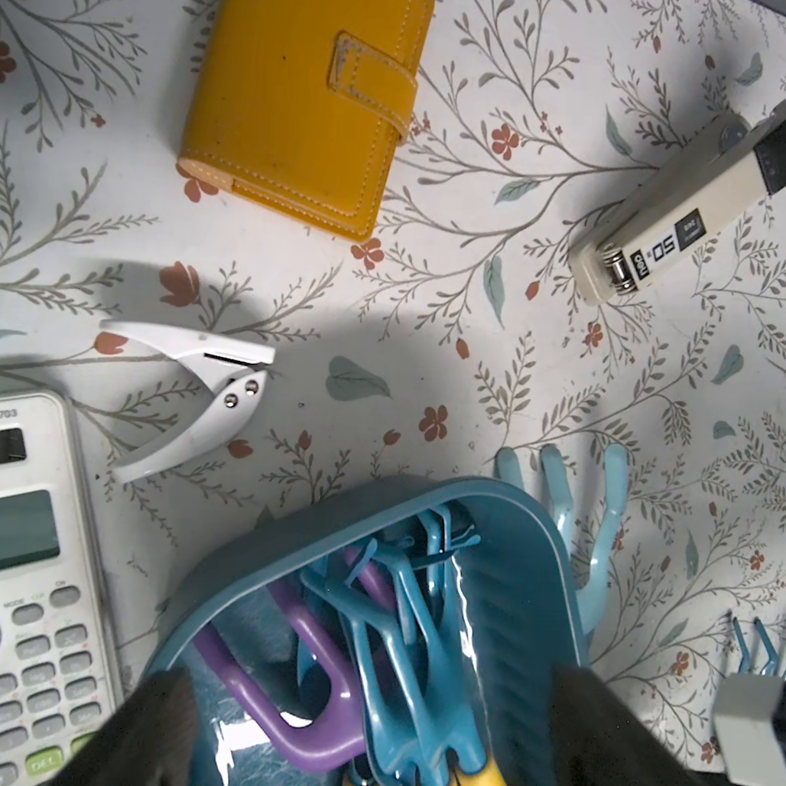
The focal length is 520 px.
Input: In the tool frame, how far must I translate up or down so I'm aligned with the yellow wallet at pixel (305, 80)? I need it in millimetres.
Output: 102 millimetres up
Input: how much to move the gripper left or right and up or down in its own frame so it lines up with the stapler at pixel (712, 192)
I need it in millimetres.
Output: 164 millimetres right and 62 millimetres up
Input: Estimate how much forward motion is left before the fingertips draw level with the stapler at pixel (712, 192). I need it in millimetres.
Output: 195 millimetres
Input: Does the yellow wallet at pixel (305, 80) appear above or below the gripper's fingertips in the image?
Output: above
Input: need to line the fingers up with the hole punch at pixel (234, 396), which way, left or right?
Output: left
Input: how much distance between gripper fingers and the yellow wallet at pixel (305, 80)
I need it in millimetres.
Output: 187 millimetres
